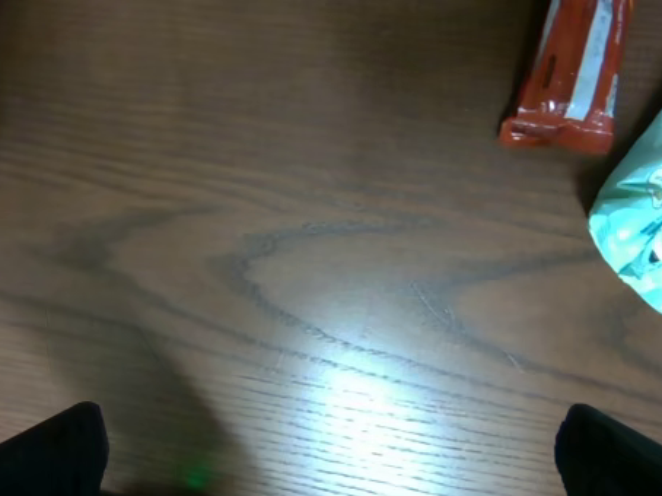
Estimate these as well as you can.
fingertip-to-red packet lateral offset (cm) = right by 11.1
estimated depth of the red packet (cm) = 22.2
Gripper-view vertical move to the red packet = up
